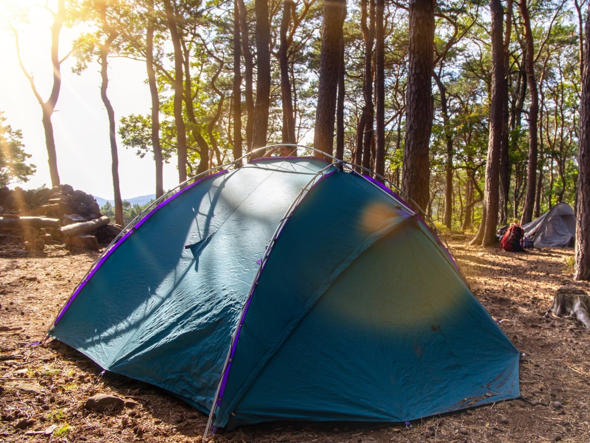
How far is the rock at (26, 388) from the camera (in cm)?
342.4
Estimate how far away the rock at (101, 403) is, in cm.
322.7
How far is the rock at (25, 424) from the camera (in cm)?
295.9
